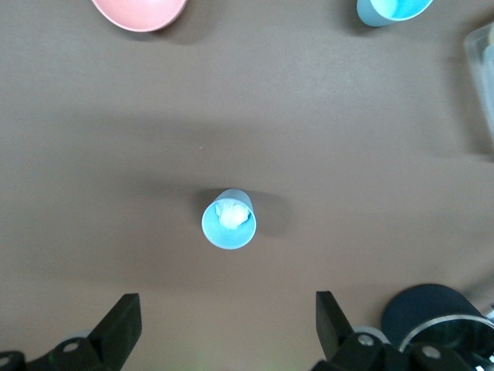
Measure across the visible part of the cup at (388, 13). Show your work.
Actual span ~ 7.7 cm
Opposite edges: (358, 13), (419, 13)
Apparent span = 419 - 358 = 61 px
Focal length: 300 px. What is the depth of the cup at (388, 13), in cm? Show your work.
Distance = focal length * actual span / apparent span = 300 * 7.7 / 61 = 37.9 cm
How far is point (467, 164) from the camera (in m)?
0.453
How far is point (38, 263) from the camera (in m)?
0.557
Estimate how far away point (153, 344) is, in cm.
59.9
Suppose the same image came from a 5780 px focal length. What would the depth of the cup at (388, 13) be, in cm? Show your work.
Distance = focal length * actual span / apparent span = 5780 * 7.7 / 61 = 729.6 cm
